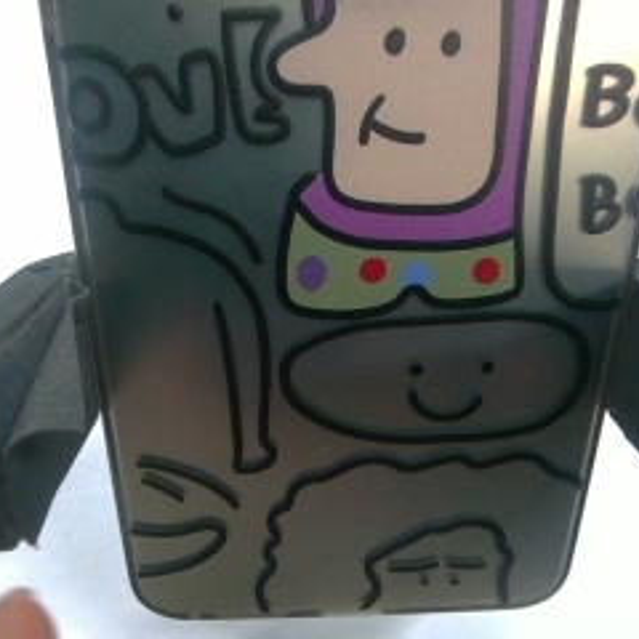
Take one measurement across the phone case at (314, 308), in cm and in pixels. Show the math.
Real size ~ 7.0 cm
Opposite edges: (94, 308), (616, 308)
Size in the image = 616 - 94 = 522 px
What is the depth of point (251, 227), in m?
0.071
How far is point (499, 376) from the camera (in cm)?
8.2
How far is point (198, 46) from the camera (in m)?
0.063
